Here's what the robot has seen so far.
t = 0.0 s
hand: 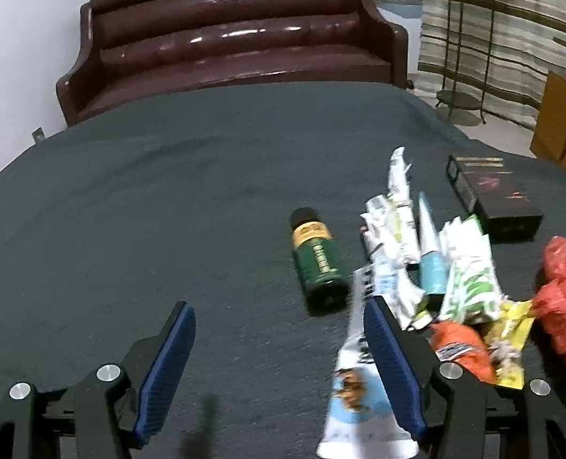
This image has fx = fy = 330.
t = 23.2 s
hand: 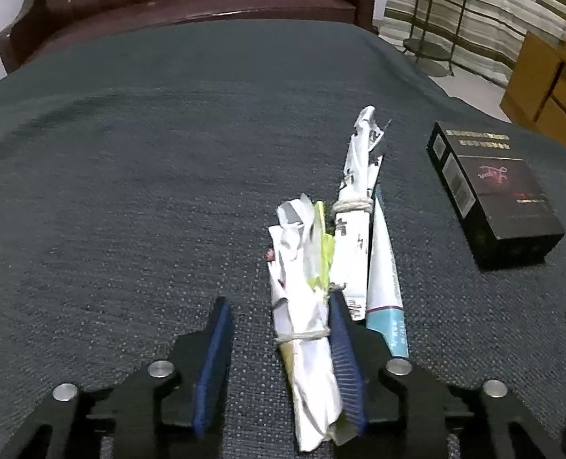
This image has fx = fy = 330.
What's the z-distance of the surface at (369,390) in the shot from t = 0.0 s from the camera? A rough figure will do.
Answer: Its depth is about 13 centimetres.
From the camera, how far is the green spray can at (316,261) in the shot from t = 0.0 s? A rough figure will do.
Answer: Roughly 18 centimetres.
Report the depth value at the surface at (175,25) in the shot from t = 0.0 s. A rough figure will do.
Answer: The depth is 163 centimetres.
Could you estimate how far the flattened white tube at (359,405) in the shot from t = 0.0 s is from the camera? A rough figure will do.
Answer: It's about 13 centimetres away.
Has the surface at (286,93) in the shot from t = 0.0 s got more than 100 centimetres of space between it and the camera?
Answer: nope
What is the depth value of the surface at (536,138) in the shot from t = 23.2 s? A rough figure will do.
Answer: Roughly 22 centimetres from the viewpoint.
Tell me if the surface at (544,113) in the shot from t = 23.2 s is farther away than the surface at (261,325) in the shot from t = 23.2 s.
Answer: yep
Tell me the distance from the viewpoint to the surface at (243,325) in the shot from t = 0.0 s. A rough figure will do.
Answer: It's roughly 17 centimetres from the lens.
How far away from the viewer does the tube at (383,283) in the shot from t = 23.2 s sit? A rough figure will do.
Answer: Estimated at 12 centimetres.
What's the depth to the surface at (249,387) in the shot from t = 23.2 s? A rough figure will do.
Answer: Estimated at 11 centimetres.
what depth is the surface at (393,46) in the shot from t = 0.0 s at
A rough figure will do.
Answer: Close to 142 centimetres.
